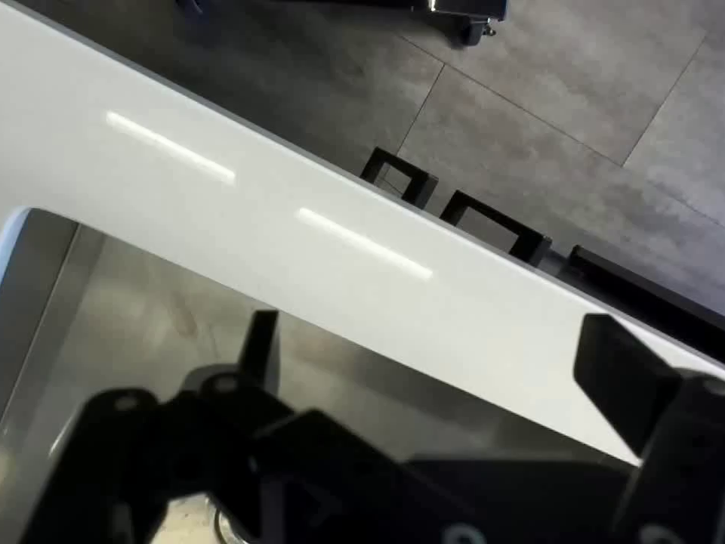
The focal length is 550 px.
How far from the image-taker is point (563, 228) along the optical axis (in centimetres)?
134.2

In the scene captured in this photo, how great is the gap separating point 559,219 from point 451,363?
3.532ft

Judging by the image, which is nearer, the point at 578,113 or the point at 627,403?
the point at 627,403

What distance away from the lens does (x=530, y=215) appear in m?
1.318

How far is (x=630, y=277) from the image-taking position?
120.6 cm

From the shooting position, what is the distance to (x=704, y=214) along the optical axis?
54.56 inches

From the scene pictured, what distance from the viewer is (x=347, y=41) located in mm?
1129

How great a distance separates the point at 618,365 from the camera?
14.2 centimetres

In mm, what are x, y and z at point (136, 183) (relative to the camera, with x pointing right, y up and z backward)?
(-119, 47, -284)

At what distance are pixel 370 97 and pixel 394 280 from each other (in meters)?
0.923

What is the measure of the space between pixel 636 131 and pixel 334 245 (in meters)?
1.200

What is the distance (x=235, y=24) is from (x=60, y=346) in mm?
825

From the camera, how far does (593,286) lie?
4.184 feet

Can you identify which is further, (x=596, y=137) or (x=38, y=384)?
(x=596, y=137)

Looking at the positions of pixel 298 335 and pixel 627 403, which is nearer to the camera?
pixel 627 403

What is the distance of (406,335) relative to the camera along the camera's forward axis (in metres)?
0.338

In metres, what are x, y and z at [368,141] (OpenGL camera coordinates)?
(0.012, 0.281, -1.198)

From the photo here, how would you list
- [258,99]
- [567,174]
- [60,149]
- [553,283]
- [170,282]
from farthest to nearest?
[567,174], [258,99], [170,282], [553,283], [60,149]

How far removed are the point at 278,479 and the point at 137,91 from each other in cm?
24.1

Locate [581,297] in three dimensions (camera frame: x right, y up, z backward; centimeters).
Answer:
(13.6, -1.6, -35.8)

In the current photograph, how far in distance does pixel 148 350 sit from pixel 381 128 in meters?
0.833

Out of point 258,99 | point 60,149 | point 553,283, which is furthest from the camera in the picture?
point 258,99

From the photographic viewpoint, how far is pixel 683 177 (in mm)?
1346
